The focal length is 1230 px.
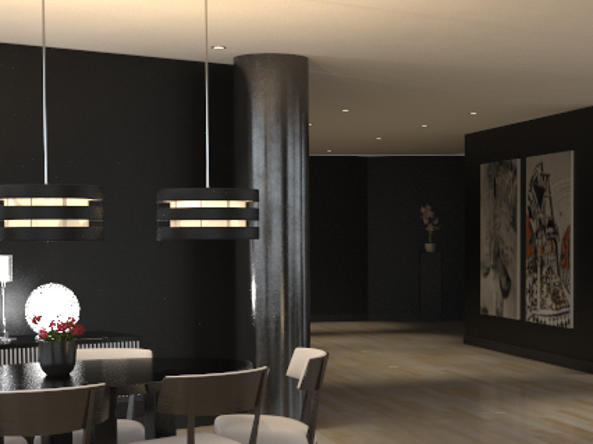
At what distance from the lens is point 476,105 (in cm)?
1241

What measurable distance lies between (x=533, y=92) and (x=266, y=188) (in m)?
3.56

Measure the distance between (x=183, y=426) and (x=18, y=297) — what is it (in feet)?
5.27

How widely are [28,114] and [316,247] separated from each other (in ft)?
39.1

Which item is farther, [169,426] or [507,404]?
[507,404]

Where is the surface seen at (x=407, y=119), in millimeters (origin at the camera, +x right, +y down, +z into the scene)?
(1252, -1156, 13896)

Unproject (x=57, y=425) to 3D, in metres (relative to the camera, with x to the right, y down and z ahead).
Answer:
(-1.00, 0.85, 5.15)

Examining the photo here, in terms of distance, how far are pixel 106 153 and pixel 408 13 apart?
2.64m

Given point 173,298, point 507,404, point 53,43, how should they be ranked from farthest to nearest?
point 507,404
point 173,298
point 53,43

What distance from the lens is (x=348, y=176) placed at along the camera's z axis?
2028cm

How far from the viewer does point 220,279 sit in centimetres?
936

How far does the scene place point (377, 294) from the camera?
20.3 meters

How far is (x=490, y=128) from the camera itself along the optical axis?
595 inches

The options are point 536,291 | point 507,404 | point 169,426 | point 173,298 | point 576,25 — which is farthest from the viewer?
point 536,291

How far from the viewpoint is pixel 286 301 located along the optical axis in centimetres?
887

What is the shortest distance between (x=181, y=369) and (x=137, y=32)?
272cm

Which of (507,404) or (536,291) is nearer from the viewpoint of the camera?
(507,404)

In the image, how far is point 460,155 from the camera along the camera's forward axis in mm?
20260

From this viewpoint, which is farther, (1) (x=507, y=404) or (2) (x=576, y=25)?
(1) (x=507, y=404)

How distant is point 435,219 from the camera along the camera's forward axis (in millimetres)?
20277

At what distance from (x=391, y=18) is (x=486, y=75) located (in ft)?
9.30

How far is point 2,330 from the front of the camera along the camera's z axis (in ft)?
27.4

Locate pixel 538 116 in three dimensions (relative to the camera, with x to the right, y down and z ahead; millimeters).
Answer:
(2676, -1167, 13581)
